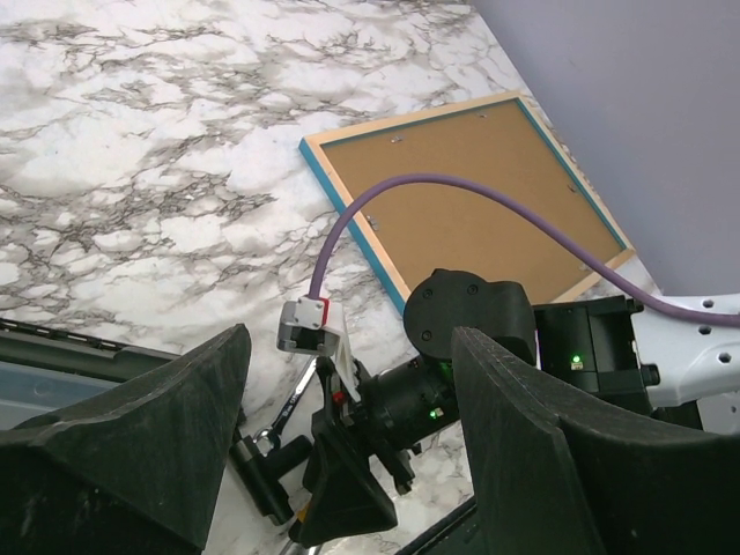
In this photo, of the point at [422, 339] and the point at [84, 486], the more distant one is the point at [422, 339].
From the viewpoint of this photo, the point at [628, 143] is 735 mm away.
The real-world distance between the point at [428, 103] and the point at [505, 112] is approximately 152 mm.
